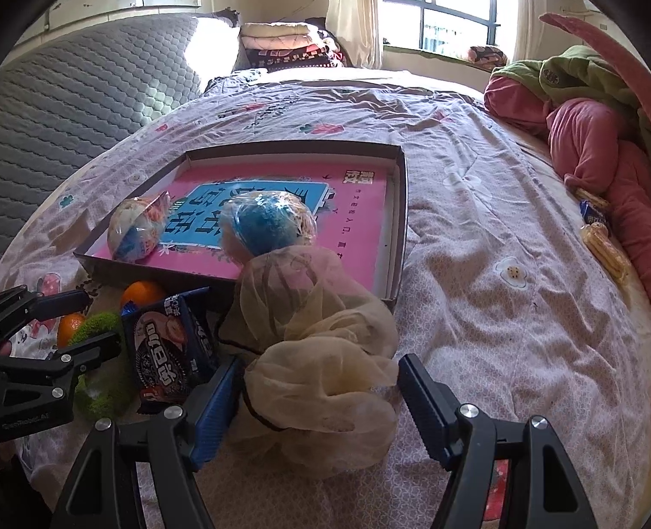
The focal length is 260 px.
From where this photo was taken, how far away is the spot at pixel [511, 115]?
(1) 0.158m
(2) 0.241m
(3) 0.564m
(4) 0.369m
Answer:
(3)
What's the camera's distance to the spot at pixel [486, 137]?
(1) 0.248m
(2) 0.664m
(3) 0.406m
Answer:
(3)
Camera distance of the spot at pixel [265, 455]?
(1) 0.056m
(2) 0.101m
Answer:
(2)
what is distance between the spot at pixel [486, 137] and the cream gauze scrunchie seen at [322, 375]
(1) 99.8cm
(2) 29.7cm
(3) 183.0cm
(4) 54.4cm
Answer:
(4)
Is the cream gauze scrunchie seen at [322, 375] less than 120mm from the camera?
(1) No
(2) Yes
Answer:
(2)
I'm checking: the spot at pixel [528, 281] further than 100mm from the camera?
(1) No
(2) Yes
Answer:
(2)
